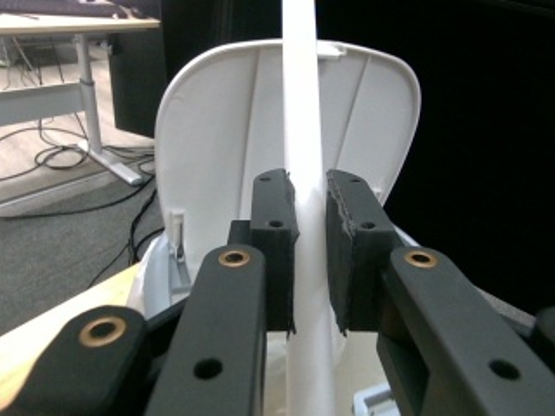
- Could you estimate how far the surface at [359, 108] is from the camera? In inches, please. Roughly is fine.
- Approximately 9 in
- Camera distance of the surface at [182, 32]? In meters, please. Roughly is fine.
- Approximately 1.44 m
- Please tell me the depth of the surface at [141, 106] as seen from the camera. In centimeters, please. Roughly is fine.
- Approximately 184 cm
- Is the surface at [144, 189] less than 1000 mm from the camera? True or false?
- False
